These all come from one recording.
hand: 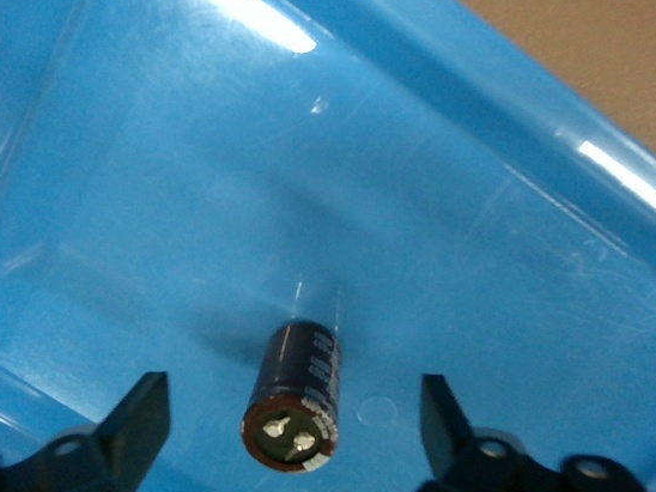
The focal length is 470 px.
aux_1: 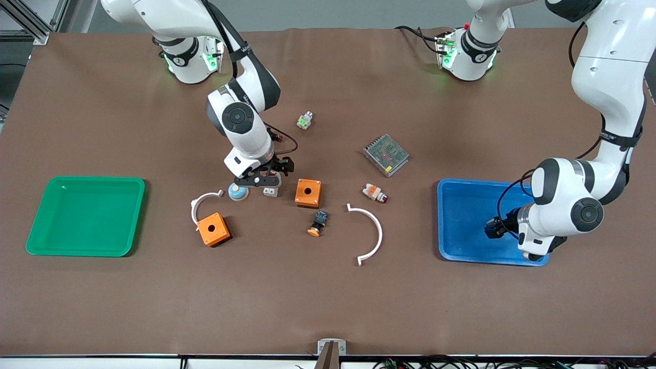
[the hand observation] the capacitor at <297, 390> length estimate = 0.053m
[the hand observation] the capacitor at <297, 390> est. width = 0.028m
